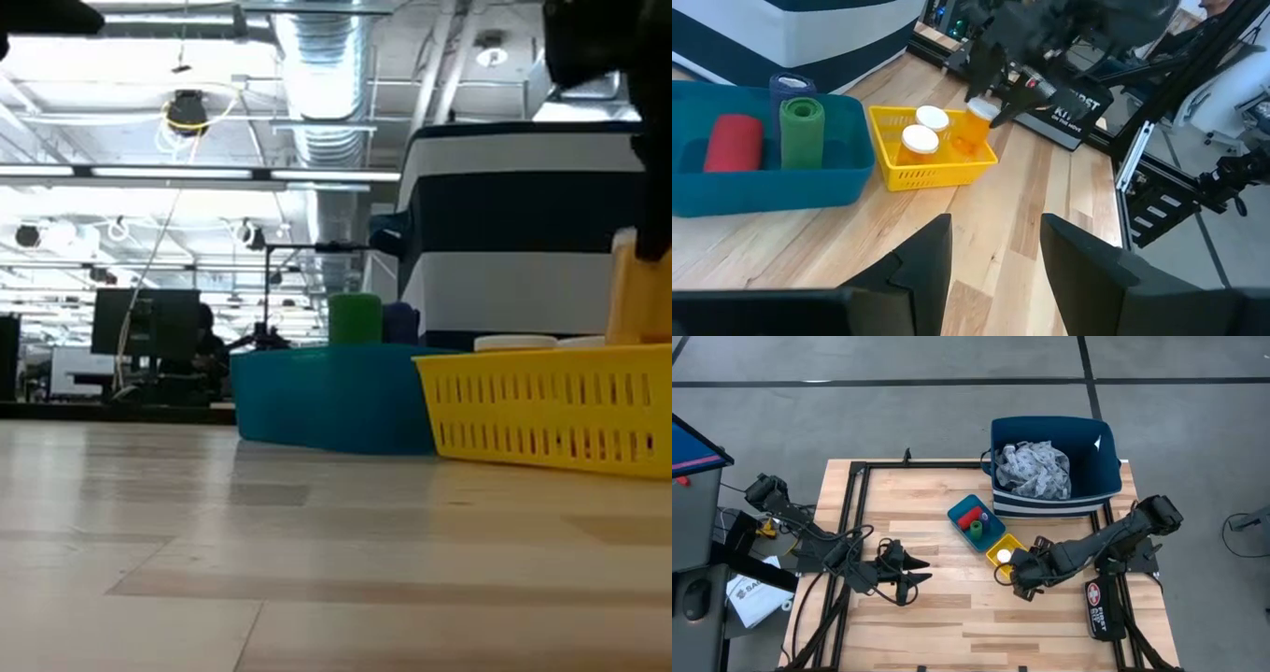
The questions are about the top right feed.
Input: Between the red bottle at column 732, row 142 and the green bottle at column 801, row 130, which lies closer to the gripper fingers?
Output: That's the green bottle.
